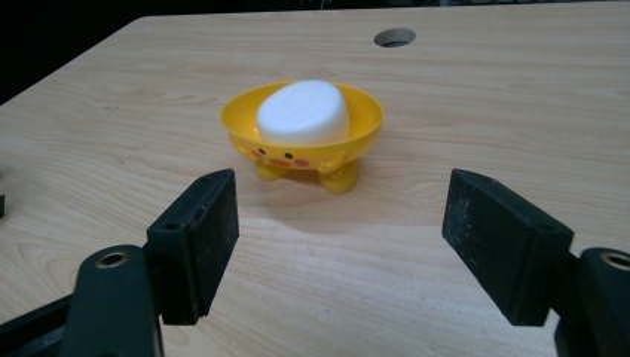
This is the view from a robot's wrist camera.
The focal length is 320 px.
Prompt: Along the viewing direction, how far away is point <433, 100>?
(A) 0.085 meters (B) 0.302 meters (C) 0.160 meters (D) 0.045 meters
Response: B

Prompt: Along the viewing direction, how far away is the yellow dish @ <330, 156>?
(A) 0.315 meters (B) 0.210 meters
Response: B

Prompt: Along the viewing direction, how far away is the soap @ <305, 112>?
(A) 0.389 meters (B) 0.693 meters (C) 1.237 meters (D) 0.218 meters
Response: D

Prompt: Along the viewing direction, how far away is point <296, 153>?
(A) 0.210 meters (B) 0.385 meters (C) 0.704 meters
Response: A

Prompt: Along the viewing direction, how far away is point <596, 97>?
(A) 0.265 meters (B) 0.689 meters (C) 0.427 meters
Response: A

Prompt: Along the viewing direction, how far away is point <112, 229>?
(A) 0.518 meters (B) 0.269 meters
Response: B

